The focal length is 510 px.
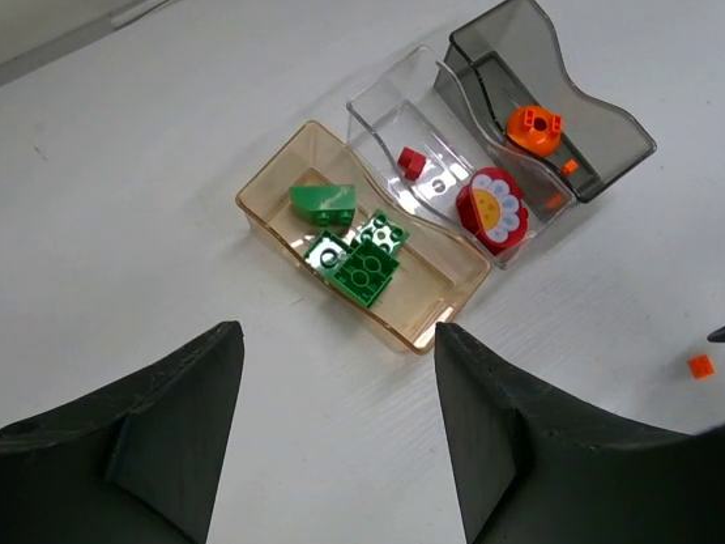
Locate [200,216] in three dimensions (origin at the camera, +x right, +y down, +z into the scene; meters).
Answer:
(-0.125, -0.043, 0.393)

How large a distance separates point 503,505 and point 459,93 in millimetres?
392

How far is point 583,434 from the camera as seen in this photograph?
0.066m

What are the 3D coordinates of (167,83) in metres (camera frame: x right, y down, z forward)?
(-0.159, -0.154, 0.415)

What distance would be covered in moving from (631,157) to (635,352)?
154mm

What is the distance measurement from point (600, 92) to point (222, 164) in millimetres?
338

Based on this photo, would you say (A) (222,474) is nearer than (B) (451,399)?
No

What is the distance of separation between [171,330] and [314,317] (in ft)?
0.343

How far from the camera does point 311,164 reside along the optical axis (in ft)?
1.315

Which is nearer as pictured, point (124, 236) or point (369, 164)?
point (124, 236)

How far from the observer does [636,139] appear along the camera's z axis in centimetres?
38.7

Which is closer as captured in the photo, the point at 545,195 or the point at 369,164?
the point at 545,195

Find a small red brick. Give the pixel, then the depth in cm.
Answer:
[413, 161], 40.4 cm

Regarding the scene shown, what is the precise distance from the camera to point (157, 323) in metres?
0.371

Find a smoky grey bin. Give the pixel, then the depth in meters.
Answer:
(600, 114), 0.402 meters

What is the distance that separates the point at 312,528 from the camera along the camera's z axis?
352 millimetres

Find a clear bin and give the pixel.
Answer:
(391, 102)

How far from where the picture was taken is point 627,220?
1.428 ft

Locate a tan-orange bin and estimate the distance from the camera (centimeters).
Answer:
(436,285), 40.3 centimeters

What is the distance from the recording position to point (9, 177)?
382 millimetres

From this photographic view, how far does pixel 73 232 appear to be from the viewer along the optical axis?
1.243 feet
